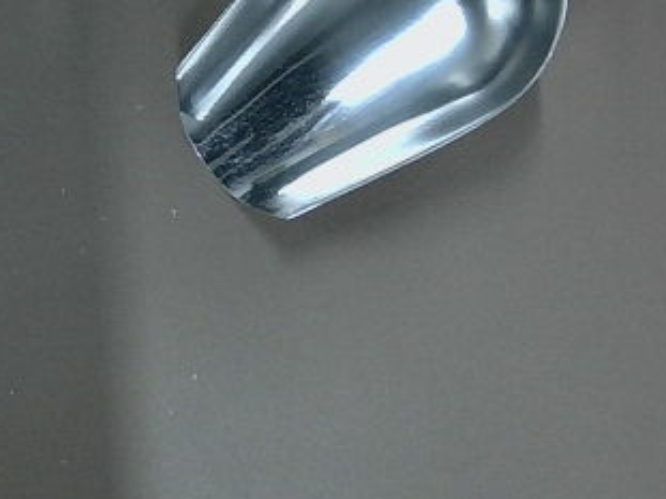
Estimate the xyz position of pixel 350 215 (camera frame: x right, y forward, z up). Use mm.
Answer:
(6, 380, 13)

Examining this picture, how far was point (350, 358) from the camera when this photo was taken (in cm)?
38.4

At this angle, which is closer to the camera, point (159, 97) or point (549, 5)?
point (549, 5)

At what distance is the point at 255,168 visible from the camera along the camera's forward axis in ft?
1.208

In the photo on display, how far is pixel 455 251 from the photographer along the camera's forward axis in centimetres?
38.4

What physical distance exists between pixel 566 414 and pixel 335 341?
9.1 cm

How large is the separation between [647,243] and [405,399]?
0.358 ft

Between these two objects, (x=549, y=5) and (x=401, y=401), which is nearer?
(x=549, y=5)

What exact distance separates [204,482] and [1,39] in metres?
0.186

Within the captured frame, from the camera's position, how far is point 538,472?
0.391 meters

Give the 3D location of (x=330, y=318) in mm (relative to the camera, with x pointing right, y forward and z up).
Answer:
(-1, 382, -26)

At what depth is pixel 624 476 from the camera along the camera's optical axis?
394 millimetres

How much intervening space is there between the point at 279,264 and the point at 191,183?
0.046 metres

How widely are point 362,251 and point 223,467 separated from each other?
0.097m

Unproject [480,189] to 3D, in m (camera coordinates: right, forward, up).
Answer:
(0.056, 0.384, 0.023)

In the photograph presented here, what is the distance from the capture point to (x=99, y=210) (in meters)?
0.373

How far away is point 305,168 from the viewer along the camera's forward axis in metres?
0.366

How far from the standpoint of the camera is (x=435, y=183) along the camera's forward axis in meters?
0.383

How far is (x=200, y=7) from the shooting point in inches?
14.64

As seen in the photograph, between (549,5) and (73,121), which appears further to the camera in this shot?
(73,121)

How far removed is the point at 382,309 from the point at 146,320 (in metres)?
0.090
